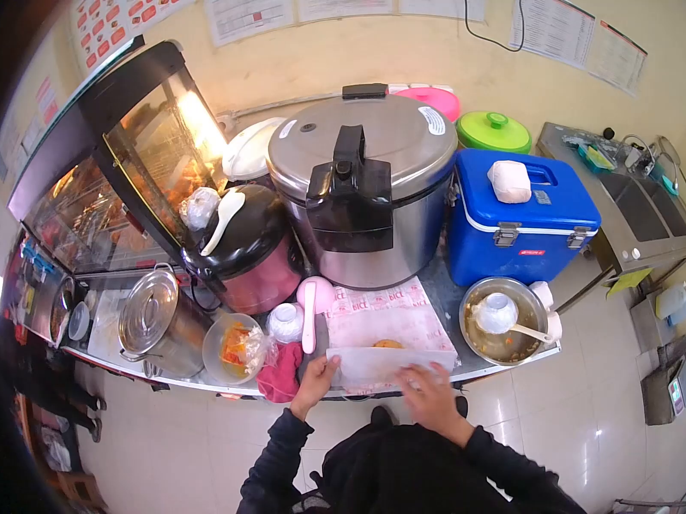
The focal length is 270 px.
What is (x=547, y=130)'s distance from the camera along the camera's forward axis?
0.85 m

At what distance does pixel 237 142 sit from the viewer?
0.71 metres

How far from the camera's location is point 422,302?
610 millimetres

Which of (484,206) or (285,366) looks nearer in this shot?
(484,206)

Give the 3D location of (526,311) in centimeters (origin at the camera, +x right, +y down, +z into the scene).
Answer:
(43.5, 13.4, 51.5)

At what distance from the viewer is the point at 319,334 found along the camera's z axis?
0.61 m

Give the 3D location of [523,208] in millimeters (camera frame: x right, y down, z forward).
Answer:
(323, -90, 392)

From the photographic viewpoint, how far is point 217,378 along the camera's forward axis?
1.806 ft

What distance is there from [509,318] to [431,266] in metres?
0.25

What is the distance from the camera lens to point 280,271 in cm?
60.1

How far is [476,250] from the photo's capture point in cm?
48.5

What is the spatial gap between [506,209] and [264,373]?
0.59m

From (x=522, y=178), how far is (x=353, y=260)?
0.39 metres

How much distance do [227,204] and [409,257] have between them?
1.403ft

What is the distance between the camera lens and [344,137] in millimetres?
343

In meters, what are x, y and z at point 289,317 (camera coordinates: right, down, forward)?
(-0.121, 0.132, 0.568)

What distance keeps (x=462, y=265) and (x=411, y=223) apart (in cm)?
15.2

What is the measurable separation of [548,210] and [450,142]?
232 millimetres

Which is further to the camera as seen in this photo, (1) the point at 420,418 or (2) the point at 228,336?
(2) the point at 228,336

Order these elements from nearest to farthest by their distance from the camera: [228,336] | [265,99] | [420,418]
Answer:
[420,418] → [228,336] → [265,99]

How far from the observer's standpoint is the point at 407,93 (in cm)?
67.4

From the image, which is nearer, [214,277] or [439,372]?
[439,372]

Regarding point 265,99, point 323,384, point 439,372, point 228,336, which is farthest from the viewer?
point 265,99
